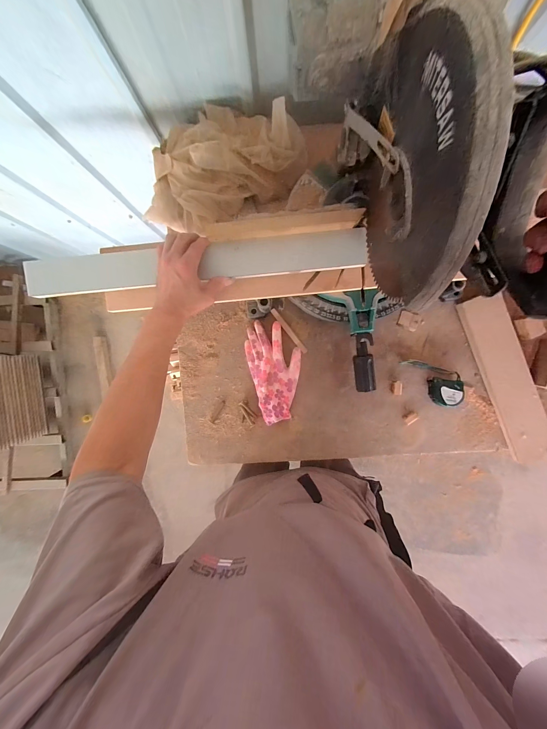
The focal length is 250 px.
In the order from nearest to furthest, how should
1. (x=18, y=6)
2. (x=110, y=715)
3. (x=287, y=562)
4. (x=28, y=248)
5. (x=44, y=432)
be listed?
(x=110, y=715) → (x=287, y=562) → (x=18, y=6) → (x=28, y=248) → (x=44, y=432)

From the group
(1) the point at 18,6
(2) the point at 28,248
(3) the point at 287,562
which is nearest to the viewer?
(3) the point at 287,562

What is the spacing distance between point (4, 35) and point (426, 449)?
3.458ft

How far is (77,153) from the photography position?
64.2 cm

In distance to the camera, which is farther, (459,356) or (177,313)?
(459,356)

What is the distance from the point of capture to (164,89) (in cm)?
49.4

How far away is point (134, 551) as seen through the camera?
0.852 feet

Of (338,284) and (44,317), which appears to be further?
(44,317)

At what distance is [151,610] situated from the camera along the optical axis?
0.222 m

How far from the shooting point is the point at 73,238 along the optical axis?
41.59 inches

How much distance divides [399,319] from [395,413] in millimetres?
204

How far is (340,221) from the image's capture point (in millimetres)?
415

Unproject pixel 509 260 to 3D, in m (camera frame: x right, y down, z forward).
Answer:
(0.241, -0.106, 0.259)

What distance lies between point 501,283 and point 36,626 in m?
0.514

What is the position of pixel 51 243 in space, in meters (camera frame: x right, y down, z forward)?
(-0.980, -0.535, 1.121)

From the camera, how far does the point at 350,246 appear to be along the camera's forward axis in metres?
0.433

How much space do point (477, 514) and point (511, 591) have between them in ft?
1.618

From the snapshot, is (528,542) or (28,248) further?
(528,542)

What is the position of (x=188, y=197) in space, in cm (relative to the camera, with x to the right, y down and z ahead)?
(-16.1, -31.5, 48.0)

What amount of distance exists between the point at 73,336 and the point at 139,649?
5.426 feet

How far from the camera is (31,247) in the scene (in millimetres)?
1174

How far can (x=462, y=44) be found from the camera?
0.179 m

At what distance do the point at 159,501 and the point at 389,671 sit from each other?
1671 millimetres
